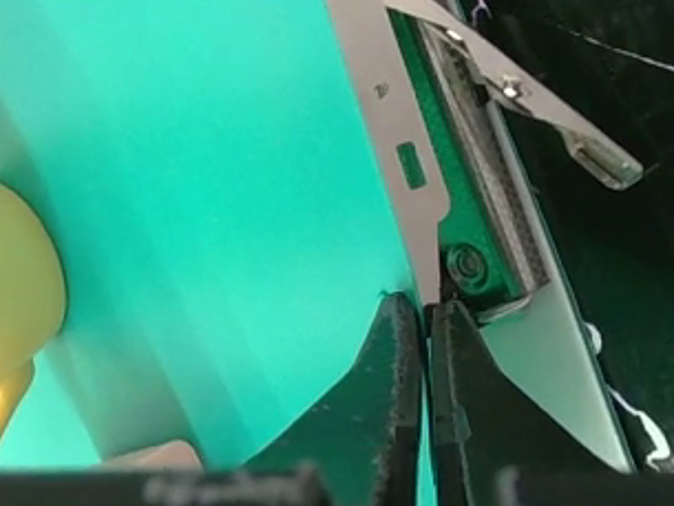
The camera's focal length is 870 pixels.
Which has the larger depth value, the spot at (354, 142) or the spot at (317, 451)?
the spot at (354, 142)

What is the depth separation between the spot at (239, 319) and the spot at (16, 310), the farther of the two?
approx. 5.0 centimetres

i need the depth for the spot at (520, 191)
approx. 16.3 centimetres

